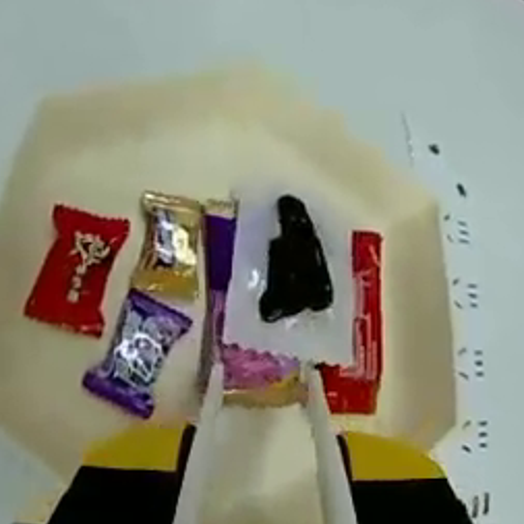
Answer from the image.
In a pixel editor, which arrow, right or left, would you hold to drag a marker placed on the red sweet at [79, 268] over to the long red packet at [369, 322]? right
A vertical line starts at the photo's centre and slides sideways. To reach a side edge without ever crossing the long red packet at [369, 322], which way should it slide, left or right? left
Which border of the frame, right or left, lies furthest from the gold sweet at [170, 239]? right
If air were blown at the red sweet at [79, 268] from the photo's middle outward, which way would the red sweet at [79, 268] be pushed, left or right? left
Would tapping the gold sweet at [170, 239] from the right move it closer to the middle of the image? no
